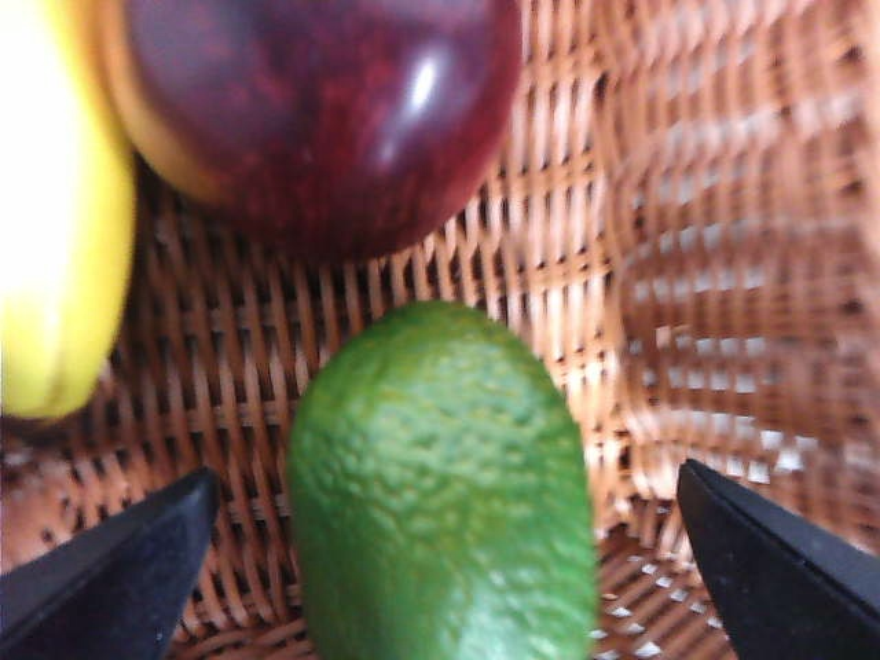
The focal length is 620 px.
Q1. Project the fingertip-to-wicker basket near 715,248 vector onto the approach axis: how long is it in centimetres? No need to be exact. Number only.
A1. 2

Q2. Tell me whether the avocado near 440,510 or the yellow fruit near 48,206 is closer to the end effector's fingertips.
A2. avocado

Q3. In the end effector's frame, what displacement reaches the dark red fruit near 318,112 in centimetres? No need to be exact.
A3. 2 to the left, 7 up, 1 back

Q4. Tell me which way, left or right, the TCP should go for the wicker basket near 715,248.
A4. right

